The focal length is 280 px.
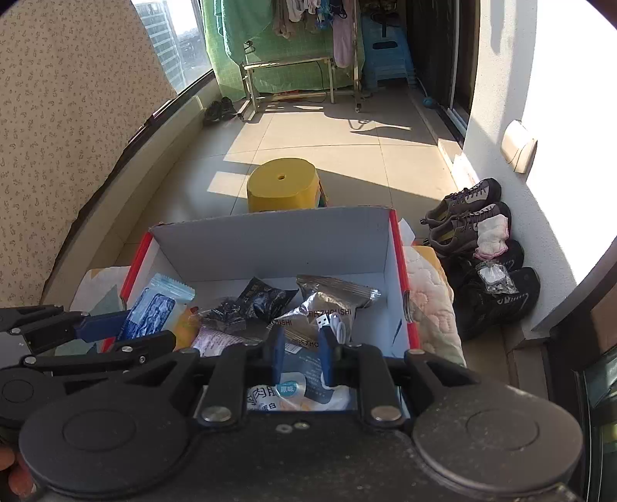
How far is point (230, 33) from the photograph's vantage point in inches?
43.15

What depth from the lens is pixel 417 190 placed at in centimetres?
95.0

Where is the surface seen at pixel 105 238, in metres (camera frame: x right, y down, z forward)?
(-0.735, -0.094, 0.897)

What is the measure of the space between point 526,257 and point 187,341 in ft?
2.26

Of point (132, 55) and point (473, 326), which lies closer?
point (473, 326)

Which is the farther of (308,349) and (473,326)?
(473,326)

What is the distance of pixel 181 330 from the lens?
10.74 inches

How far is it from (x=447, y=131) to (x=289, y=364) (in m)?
1.34

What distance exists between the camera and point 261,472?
41mm

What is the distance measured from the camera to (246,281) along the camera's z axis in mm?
348

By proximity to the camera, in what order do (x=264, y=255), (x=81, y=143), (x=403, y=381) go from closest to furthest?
1. (x=403, y=381)
2. (x=264, y=255)
3. (x=81, y=143)

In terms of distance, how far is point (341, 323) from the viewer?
255mm

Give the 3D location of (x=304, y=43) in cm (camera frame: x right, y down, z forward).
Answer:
(1.4, -123.5, 126.7)

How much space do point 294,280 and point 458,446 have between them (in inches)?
11.59

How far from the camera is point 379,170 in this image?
3.456 ft

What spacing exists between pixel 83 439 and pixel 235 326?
9.32 inches

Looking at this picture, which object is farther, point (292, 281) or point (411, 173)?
point (411, 173)

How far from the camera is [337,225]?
0.883ft

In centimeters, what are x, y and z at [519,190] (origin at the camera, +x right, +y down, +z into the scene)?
(52.4, -17.5, 52.9)

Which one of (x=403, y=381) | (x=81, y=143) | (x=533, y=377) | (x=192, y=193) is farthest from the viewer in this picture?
(x=192, y=193)

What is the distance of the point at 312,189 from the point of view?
0.73 m

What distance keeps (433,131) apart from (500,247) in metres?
0.87

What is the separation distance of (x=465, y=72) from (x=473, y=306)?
1247 millimetres
